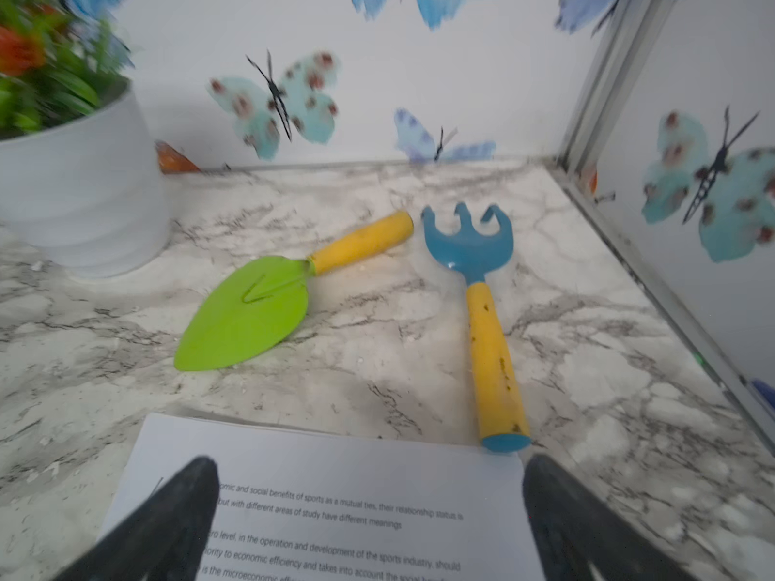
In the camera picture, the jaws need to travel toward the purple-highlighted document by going down.
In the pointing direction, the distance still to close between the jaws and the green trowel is 12.6 cm.
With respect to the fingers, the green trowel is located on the left.
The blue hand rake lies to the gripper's right.
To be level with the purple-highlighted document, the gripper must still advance 4.1 cm.
